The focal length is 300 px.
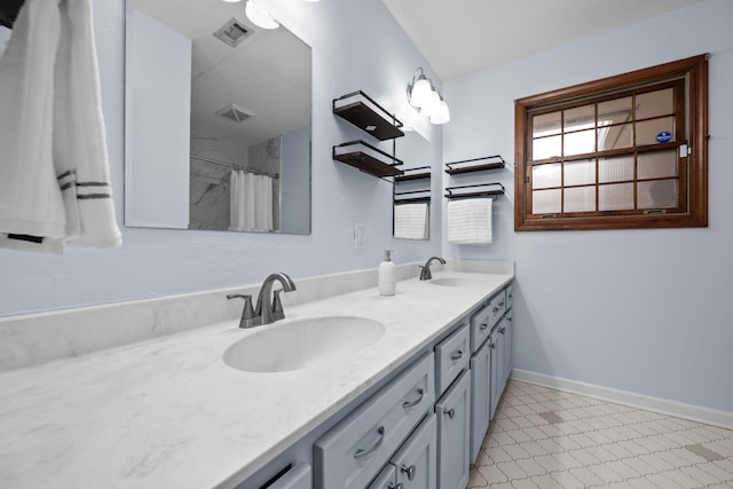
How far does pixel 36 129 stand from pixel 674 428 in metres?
2.79

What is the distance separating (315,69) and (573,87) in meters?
1.92

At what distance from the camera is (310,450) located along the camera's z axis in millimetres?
451

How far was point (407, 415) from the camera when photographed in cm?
70

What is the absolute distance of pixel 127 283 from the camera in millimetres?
731

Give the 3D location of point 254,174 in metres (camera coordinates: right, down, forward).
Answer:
(-0.39, -0.24, 1.02)

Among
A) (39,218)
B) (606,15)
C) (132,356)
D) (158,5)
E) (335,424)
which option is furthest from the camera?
(606,15)

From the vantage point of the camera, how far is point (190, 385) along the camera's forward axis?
50 cm

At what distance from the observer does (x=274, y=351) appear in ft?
2.81

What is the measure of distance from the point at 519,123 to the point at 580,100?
1.34ft

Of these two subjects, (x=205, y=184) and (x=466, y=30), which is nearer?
(x=205, y=184)

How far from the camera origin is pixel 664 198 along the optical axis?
6.15ft

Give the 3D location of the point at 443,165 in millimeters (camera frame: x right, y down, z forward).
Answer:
(682, -697, 2609)

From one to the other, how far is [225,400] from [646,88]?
9.33 feet

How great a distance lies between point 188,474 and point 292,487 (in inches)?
5.8

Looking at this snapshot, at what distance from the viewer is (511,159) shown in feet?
7.57

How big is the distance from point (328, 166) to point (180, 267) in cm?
76

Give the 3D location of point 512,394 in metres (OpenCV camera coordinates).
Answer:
(1.02, 1.05, 2.07)

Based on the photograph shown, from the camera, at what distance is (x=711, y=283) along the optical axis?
67.9 inches

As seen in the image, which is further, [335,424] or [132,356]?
[132,356]

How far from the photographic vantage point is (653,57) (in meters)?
1.88

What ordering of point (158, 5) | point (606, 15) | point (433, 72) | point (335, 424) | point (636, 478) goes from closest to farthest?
point (335, 424) < point (158, 5) < point (636, 478) < point (606, 15) < point (433, 72)

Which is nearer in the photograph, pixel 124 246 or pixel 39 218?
pixel 39 218
